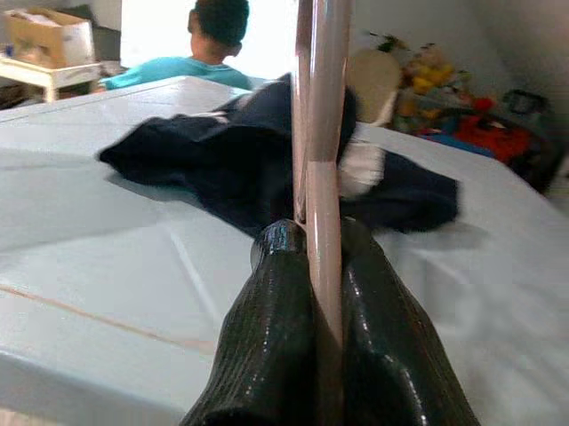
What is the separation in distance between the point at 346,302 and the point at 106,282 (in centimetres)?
16.7

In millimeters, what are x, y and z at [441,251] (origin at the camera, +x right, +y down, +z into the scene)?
(144, 40, 328)

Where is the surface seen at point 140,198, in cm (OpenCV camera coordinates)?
(-10.9, -0.7, 27.3)

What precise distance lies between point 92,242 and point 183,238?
0.055 m

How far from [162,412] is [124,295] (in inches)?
2.64

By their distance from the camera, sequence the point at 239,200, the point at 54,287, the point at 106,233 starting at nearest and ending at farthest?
the point at 54,287, the point at 106,233, the point at 239,200

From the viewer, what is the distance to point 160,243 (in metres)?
0.231

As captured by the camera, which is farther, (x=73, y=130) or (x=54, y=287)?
(x=73, y=130)

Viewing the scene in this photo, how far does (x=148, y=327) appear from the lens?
0.172 metres

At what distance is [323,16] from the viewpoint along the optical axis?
7.1 cm

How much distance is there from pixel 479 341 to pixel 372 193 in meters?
0.143

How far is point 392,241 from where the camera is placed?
0.318 m

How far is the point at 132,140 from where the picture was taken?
281mm

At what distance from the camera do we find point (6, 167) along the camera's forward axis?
267 mm

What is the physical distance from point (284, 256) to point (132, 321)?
0.133 meters

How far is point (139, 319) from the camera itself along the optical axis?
17.5 cm

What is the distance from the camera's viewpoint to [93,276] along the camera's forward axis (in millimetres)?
192

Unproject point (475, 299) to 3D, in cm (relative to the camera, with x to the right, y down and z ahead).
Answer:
(14.6, 7.0, 27.3)

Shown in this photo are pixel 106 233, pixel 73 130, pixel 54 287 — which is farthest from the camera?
pixel 73 130

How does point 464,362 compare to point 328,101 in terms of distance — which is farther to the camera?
point 464,362

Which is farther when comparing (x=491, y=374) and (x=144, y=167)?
(x=144, y=167)

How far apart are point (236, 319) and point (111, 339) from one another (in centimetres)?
12.7

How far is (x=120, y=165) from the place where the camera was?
28.5cm
